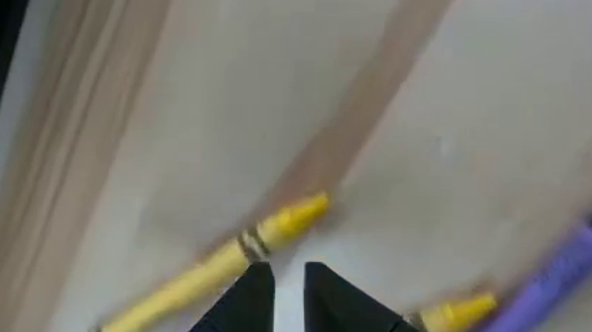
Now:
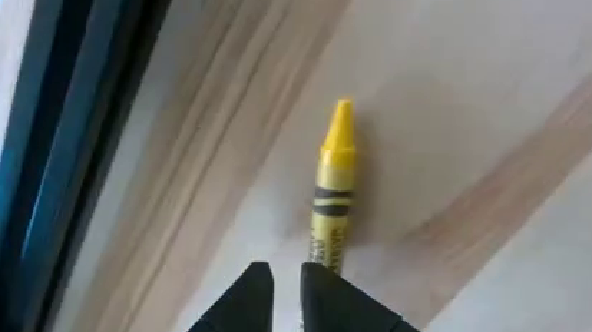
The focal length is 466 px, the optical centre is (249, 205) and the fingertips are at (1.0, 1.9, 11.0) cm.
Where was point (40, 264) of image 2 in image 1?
out of view
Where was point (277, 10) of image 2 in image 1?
[111, 30]
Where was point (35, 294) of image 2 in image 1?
out of view
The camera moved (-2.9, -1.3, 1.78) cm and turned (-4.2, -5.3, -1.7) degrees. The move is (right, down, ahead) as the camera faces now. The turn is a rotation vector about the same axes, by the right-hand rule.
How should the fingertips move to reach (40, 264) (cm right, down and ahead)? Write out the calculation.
In image 1: out of view, so can't triangulate
Estimated depth ≈ 13.1 cm
Right of the camera = (x − centre x) × depth / focal length = (40 − 249) × 13.1 / 466 = -5.9 cm
Down from the camera = (y − centre y) × depth / focal length = (264 − 205) × 13.1 / 466 = 1.7 cm
Offset = (right, down, depth) − fingertips = (-5.9, 1.7, 13.1) − (1.0, 1.9, 11.0) = (-6.9, -0.2, 2.1) cm
Between the fingers? no
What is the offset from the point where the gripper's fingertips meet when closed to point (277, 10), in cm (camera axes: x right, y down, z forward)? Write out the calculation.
In image 1: (111, 30)
Lens distortion: small
Corrected for the turn = (111, 30) rotated by (4.2, 5.3, 1.7) degrees = (159, -9)
Shift in x = 159 − 277 = -118 px
Pixels from centre = 159 − 249 = -90 px
Depth = (focal length × move right − pixels from centre × move ahead) / shift = (466 × (-2.9) − (-90) × 1.78) / (-118) = (-1351.4 − (-160.2)) / (-118) = -1191.2 / (-118) = 10.1 cm
Right of the camera = (x − centre x) × depth / focal length = (277 − 249) × 10.1 / 466 = 0.6 cm
Down from the camera = (y − centre y) × depth / focal length = (10 − 205) × 10.1 / 466 = -4.2 cm
Offset = (right, down, depth) − fingertips = (0.6, -4.2, 10.1) − (1.0, 1.9, 11.0) = (-0.4, -6.1, -0.9) cm
Between the fingers? no
